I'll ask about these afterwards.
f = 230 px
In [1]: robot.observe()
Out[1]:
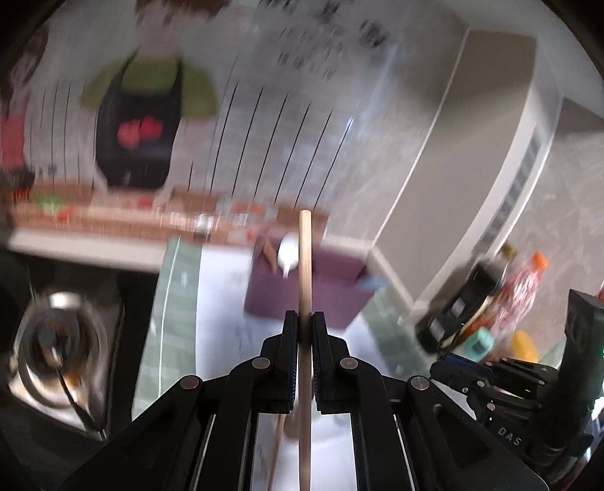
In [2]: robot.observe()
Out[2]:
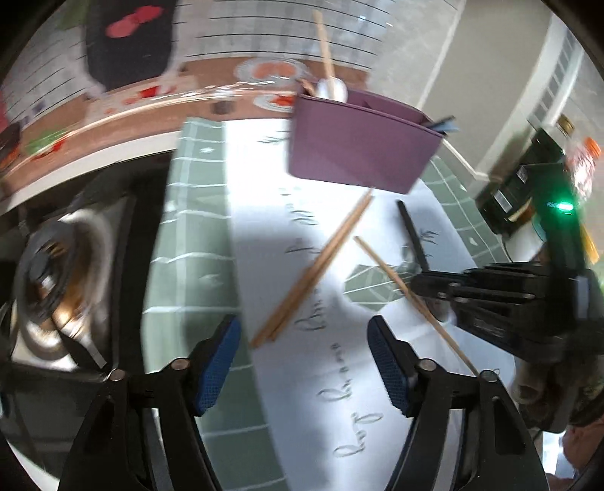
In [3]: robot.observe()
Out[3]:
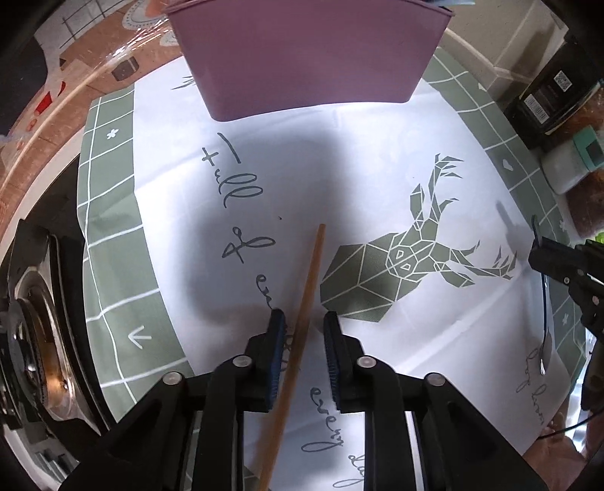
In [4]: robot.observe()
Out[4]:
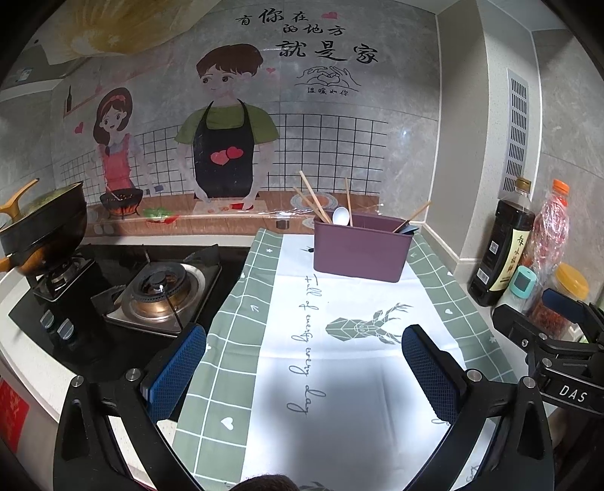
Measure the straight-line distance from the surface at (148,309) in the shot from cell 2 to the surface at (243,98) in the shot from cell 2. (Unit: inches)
about 12.9 inches
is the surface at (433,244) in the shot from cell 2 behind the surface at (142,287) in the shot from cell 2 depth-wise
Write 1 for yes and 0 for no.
1
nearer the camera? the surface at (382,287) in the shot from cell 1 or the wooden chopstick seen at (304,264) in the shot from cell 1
the wooden chopstick seen at (304,264) in the shot from cell 1
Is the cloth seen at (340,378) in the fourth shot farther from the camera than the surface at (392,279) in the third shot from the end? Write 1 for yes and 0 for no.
1
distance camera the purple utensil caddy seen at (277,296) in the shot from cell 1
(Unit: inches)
about 12.6 inches
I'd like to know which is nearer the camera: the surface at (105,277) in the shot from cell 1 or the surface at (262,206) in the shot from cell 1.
the surface at (105,277) in the shot from cell 1
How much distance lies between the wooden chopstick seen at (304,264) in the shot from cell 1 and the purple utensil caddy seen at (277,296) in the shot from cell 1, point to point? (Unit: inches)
about 7.5 inches
